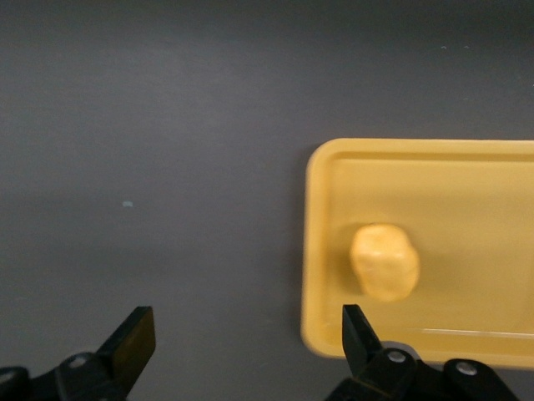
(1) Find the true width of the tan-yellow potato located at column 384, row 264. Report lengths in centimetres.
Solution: The width across the tan-yellow potato located at column 384, row 264 works out to 6.9 cm.
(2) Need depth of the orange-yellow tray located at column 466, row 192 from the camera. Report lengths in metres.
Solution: The orange-yellow tray located at column 466, row 192 sits 0.368 m from the camera.
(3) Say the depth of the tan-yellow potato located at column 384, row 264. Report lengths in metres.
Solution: The distance between the lens and the tan-yellow potato located at column 384, row 264 is 0.342 m.
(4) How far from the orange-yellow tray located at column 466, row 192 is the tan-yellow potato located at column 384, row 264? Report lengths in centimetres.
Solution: The real-world distance between the tan-yellow potato located at column 384, row 264 and the orange-yellow tray located at column 466, row 192 is approximately 13.3 cm.
